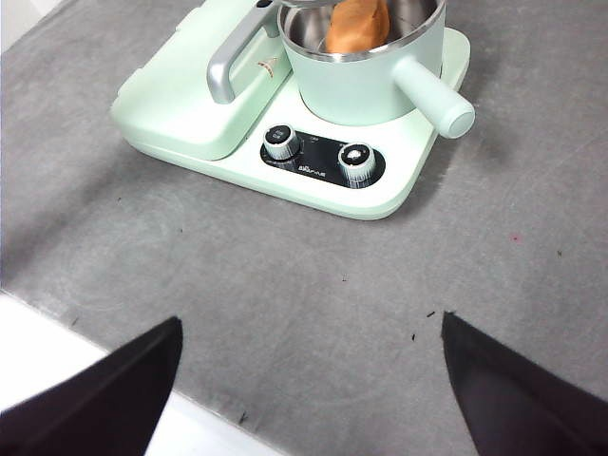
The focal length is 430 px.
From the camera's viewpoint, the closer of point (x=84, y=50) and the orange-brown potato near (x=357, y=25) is the orange-brown potato near (x=357, y=25).
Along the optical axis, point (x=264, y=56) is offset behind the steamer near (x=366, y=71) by 9cm.
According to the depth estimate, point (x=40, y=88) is 71cm from the camera.
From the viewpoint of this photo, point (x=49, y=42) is 79cm away.
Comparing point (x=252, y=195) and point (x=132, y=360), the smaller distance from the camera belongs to point (x=132, y=360).
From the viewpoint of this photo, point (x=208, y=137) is 44cm away.
